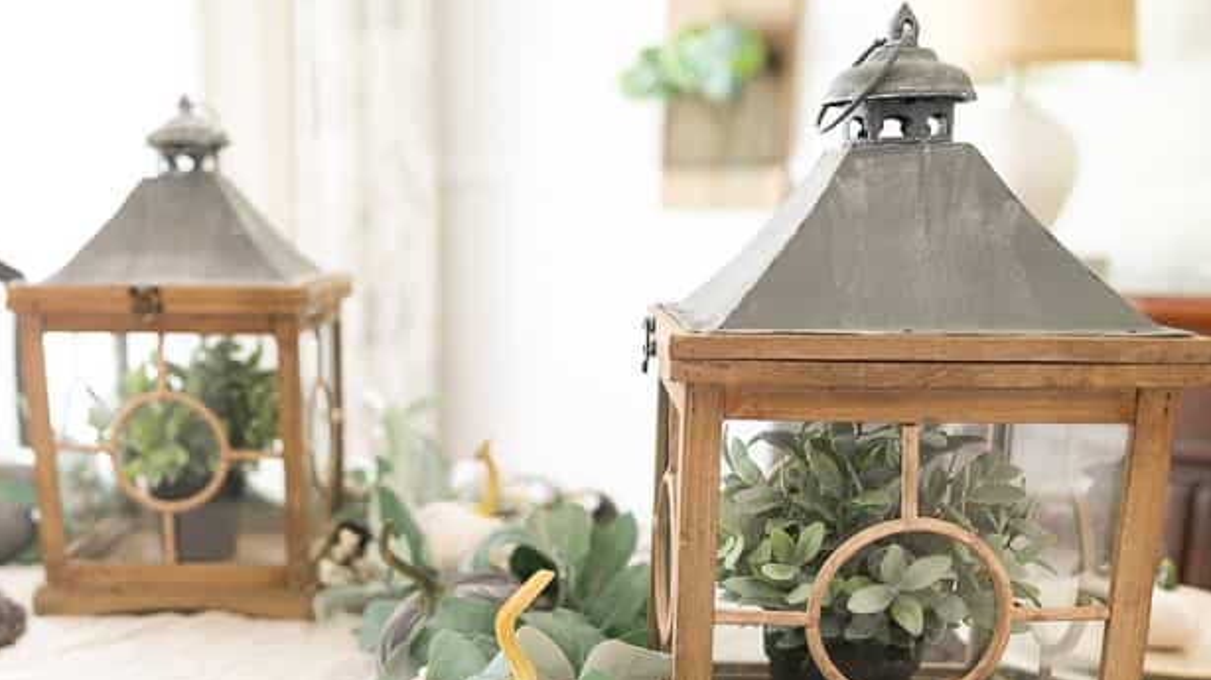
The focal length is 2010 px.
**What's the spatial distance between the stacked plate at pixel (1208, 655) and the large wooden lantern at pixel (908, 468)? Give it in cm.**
Approximately 46cm.

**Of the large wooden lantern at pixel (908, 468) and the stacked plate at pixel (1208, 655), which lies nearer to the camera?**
The large wooden lantern.

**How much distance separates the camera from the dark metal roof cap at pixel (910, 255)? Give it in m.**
Approximately 1.03m.

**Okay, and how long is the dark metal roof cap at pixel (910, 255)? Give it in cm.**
Approximately 26cm.

